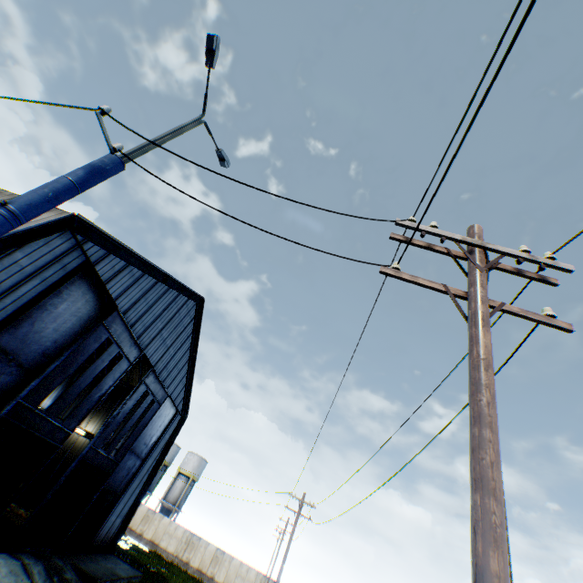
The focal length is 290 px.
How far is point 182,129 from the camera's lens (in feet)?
15.3

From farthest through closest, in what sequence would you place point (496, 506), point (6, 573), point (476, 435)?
point (6, 573), point (476, 435), point (496, 506)

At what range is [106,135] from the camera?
11.6 feet

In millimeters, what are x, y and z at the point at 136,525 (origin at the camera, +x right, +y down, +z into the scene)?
(-21179, 31862, 39750)

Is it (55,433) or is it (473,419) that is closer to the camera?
(473,419)

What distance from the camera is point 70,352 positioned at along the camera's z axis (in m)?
13.8

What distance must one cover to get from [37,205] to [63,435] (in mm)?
17403

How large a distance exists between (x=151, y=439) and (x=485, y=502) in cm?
2791

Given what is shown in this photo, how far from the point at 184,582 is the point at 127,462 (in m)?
17.4

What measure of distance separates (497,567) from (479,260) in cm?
327

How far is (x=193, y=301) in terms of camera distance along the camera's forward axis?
2305 cm

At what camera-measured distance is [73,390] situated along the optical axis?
581 inches

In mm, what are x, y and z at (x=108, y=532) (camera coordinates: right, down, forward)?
(-14274, 18830, 22781)

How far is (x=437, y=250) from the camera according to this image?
4398 mm

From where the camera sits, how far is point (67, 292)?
44.1ft

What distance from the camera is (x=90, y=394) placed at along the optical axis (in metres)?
16.0

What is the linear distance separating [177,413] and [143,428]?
15.3 feet

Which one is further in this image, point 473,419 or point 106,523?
point 106,523

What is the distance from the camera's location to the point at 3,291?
34.5 feet

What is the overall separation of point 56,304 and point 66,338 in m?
2.01

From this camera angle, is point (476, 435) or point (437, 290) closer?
point (476, 435)

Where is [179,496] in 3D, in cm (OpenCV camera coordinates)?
(-1803, 3319, 4709)

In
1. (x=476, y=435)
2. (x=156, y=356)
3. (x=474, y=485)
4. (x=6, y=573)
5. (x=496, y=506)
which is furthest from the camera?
(x=156, y=356)
